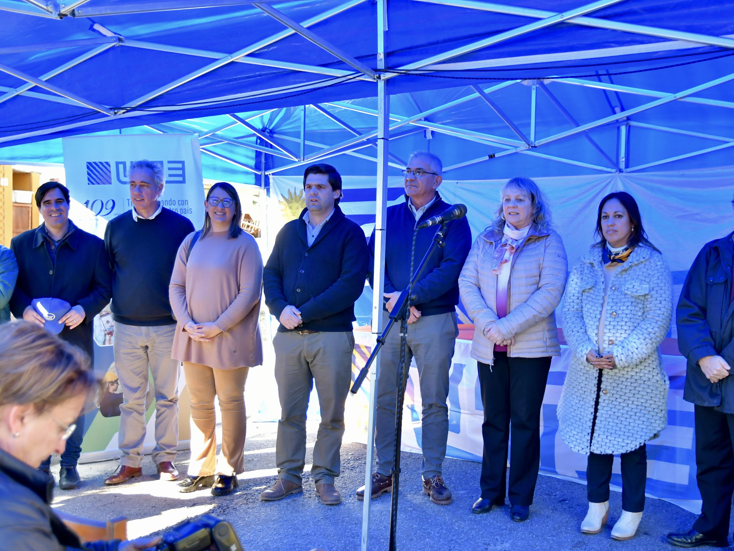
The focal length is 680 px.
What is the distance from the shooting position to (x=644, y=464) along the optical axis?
11.3 ft

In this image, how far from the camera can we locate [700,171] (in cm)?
524

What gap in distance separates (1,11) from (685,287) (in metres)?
3.98

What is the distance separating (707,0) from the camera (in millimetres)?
2788

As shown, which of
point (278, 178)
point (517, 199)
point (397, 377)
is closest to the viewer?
point (397, 377)

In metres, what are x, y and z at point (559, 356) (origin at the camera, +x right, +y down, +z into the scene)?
(1.17, 0.49, 4.13)

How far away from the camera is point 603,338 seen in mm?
3474

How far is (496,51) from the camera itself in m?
3.24

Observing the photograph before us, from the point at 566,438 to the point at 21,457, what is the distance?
116 inches

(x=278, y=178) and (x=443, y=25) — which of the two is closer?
(x=443, y=25)

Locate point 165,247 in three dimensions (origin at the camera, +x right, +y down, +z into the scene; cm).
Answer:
(-131, -18, 445)

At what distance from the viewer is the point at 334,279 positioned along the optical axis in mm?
4011

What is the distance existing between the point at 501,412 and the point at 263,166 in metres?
4.90

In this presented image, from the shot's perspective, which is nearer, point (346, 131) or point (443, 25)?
point (443, 25)

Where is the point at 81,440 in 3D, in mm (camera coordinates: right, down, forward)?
(-1915, 1103, 4547)

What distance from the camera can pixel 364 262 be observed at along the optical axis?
4.03 m

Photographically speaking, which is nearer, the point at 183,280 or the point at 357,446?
the point at 183,280

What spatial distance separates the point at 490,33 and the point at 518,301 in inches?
54.6

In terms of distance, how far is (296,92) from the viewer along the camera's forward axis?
4041 millimetres

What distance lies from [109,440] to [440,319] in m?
2.66

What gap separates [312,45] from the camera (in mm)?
3609

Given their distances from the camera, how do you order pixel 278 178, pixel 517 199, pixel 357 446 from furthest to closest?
pixel 278 178, pixel 357 446, pixel 517 199

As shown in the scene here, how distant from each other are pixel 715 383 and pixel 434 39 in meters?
2.07
